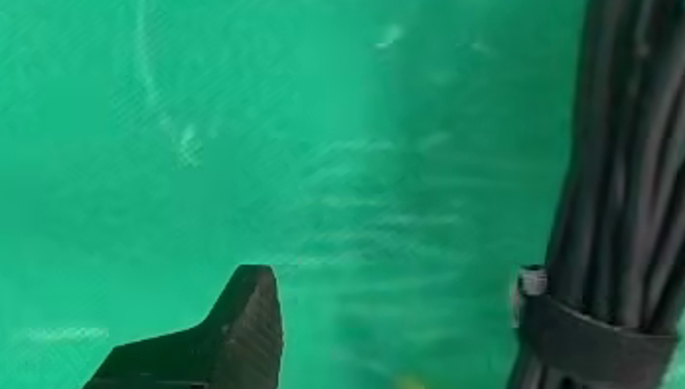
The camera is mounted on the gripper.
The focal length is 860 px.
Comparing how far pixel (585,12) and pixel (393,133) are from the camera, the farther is pixel (393,133).
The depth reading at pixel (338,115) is 184 millimetres.
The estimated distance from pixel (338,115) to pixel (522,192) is 42 millimetres.
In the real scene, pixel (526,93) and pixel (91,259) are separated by 104 millimetres, point to point.
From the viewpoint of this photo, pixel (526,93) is 174 millimetres away.
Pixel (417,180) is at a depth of 183 millimetres.
